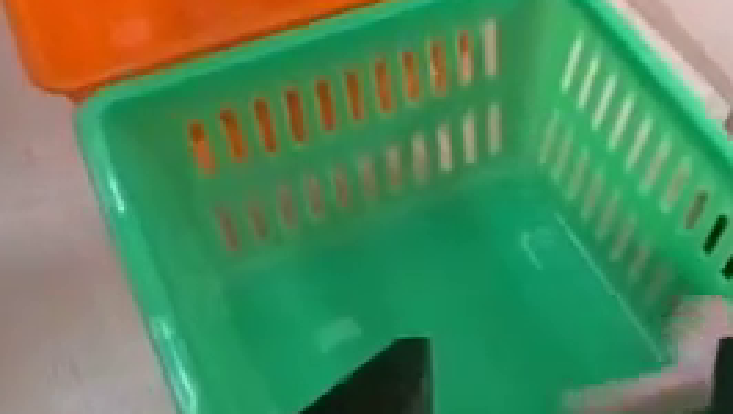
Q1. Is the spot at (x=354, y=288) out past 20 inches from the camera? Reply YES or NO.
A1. NO

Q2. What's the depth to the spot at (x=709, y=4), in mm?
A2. Maybe 277 millimetres.

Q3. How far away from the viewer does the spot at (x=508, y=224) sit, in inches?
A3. The depth is 9 inches.

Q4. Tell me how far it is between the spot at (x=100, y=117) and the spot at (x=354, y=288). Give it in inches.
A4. Roughly 3 inches in a straight line.

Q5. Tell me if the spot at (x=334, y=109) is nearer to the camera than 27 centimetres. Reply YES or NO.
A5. YES

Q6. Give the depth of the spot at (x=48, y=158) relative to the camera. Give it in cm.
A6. I'd say 25 centimetres.

